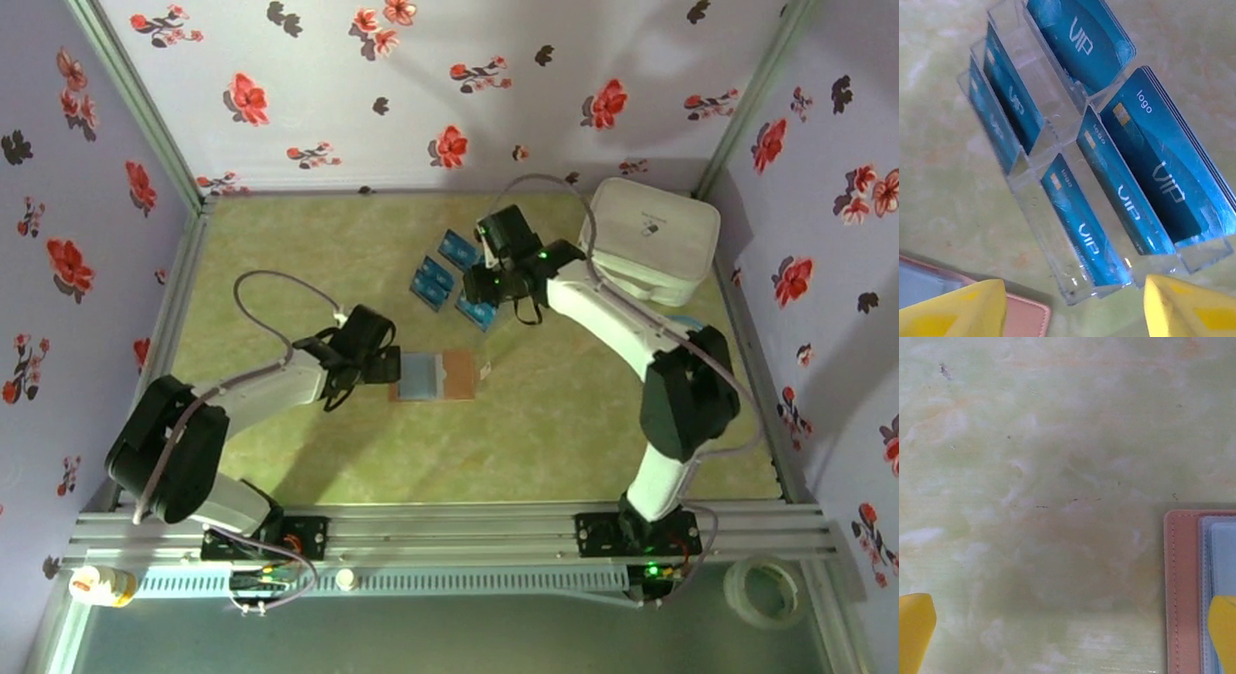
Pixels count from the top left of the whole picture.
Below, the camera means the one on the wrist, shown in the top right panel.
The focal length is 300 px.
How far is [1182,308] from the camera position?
0.068m

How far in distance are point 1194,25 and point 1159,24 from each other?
30 millimetres

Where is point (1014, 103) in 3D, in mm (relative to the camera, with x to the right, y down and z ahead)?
(-38, -47, 216)

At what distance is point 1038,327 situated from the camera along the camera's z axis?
0.769 feet

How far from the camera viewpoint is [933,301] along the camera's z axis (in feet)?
0.248

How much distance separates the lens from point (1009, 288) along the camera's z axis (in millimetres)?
243

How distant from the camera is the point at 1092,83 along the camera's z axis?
0.170 m

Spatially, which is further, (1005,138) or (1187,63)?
(1187,63)

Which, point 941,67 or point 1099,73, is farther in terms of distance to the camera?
point 941,67

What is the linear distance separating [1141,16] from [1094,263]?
21.4 centimetres

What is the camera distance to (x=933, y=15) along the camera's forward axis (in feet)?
0.976

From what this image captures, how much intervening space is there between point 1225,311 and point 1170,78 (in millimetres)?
219

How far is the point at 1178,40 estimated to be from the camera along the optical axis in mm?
258

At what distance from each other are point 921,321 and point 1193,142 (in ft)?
0.387

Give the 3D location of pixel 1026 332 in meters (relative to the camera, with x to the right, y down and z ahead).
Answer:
(-0.033, 0.129, 0.235)

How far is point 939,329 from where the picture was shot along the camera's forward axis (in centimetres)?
7.2

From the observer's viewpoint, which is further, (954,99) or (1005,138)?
(954,99)
